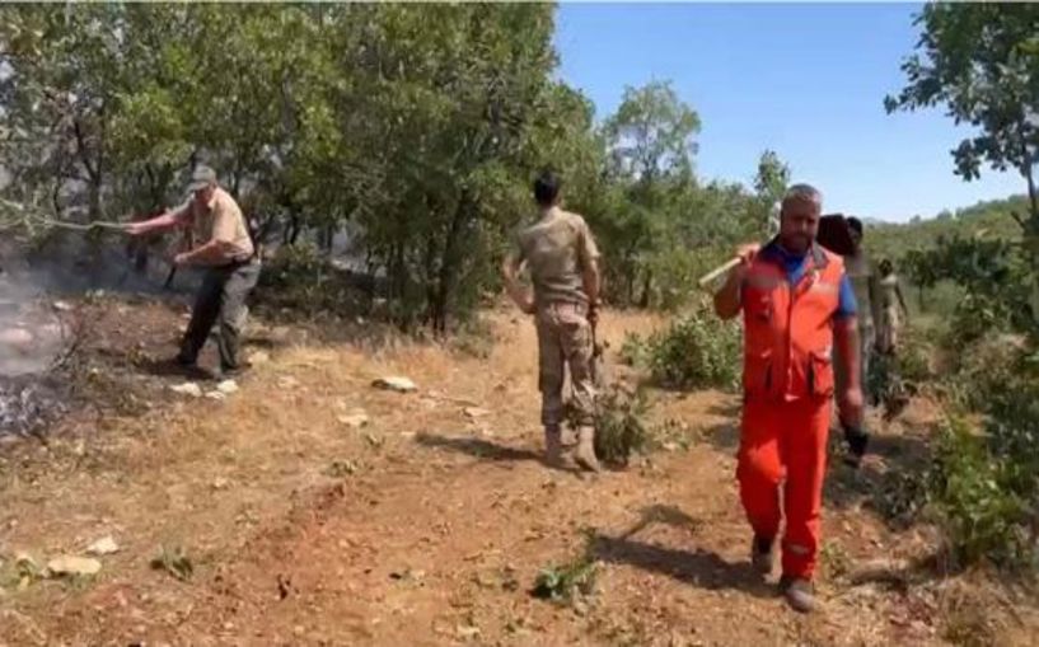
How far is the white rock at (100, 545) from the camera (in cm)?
487.9
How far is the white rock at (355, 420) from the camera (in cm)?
722.7
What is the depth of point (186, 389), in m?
7.40
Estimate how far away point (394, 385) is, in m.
8.29
